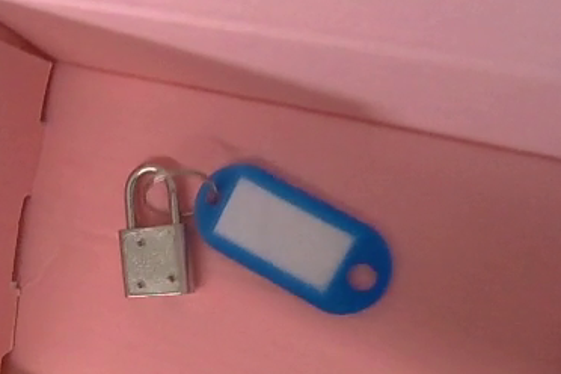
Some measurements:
Input: Would a gripper entering from the left border of the photo reach the box at 460,74 sooner than one entering from the right border?
Output: no
Input: If a hand at the photo's centre reaches for the box at 460,74, does it go left or right?
Output: right
